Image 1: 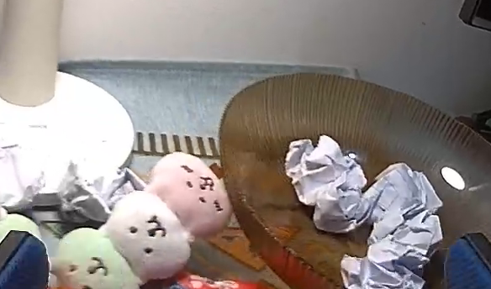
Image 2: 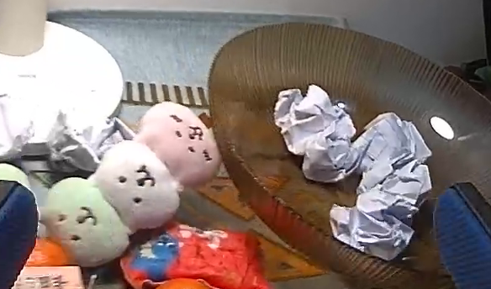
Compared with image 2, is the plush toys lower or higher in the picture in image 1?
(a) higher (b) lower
(b)
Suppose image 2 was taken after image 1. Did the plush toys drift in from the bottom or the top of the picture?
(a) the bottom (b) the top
(a)
